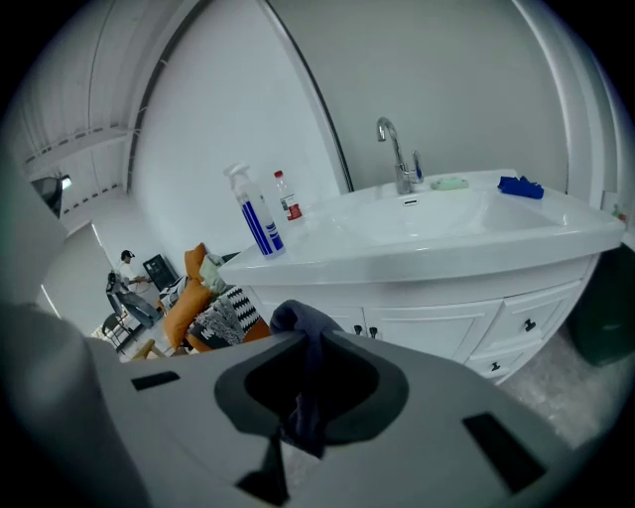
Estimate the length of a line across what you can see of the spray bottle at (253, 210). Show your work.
Real size ≈ 5.6 cm
Endpoints: (243, 215), (266, 204)
Size in pixels = √((266 − 243)² + (215 − 204)²) = 25 px
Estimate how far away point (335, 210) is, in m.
0.570
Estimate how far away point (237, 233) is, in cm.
100.6
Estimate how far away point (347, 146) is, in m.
0.640
